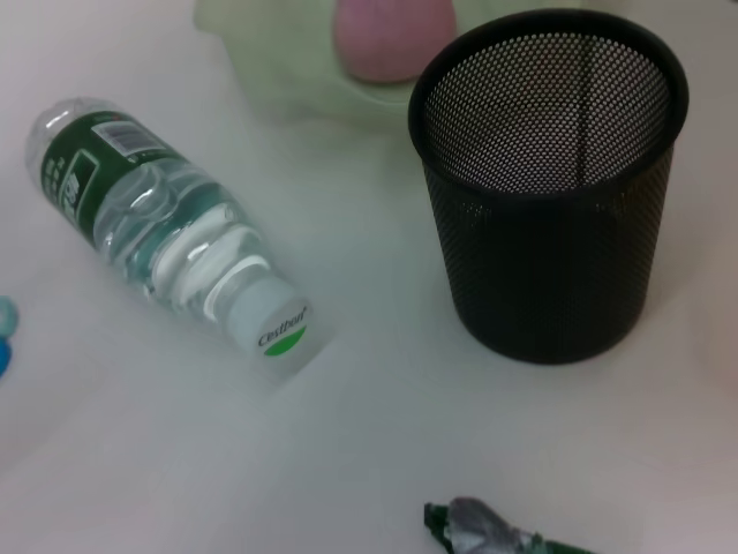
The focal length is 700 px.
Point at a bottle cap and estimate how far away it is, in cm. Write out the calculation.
Location: (270, 314)
Edges: (240, 347), (296, 291)
Apparent size = sqrt((296 - 240)^2 + (347 - 291)^2) = 79 px
True size ≈ 3.1 cm
Depth = focal length * true size / apparent size = 700 * 3.1 / 79 = 27.5 cm
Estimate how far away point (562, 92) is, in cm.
25.3
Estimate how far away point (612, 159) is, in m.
0.26
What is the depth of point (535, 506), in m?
0.25
